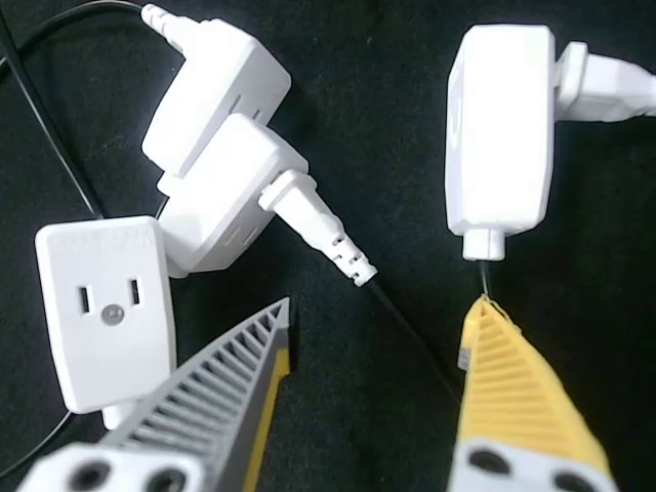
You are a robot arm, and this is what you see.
camera to the spot at [95, 46] distance pls
In millimetres, please. Tell me briefly.

About 196 mm.

Depth to the spot at [369, 135], please. In millimetres, please. Tell me briefly.

Depth: 150 mm.

At what distance from the camera does the spot at [206, 367] appear, in millimetres? Answer in a sentence.

That's 100 mm.

Estimate how far from the lens the spot at [140, 209] is. In millimetres, please. Tell me briefly.

Roughly 178 mm from the viewpoint.

is the spot at [99, 80] further away than 250 mm from cam
Yes or no?

no

